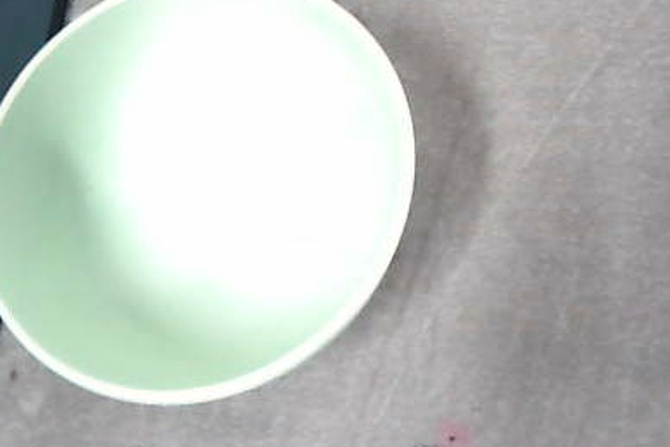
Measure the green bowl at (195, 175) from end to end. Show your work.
True size: about 13.6 cm
Edges: (29, 350), (358, 22)
Size in the image = sqrt((358 - 29)^2 + (350 - 22)^2) = 465 px
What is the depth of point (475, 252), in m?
0.26
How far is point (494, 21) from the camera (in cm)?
28.0
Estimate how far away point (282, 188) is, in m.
0.28
